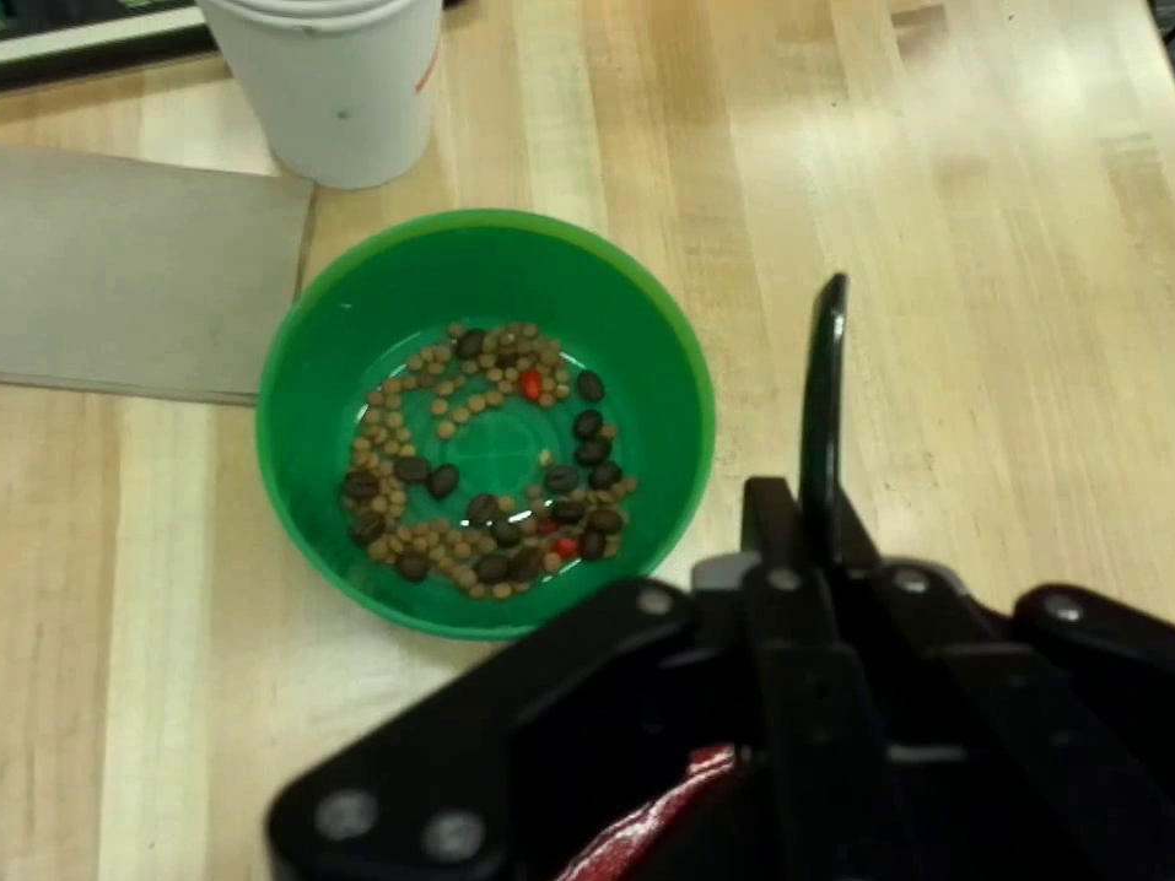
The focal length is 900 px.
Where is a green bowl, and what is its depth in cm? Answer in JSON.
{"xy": [485, 268], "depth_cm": 27.4}
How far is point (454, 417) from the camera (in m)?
0.280
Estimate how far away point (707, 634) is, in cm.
12.2
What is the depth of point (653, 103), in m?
0.349
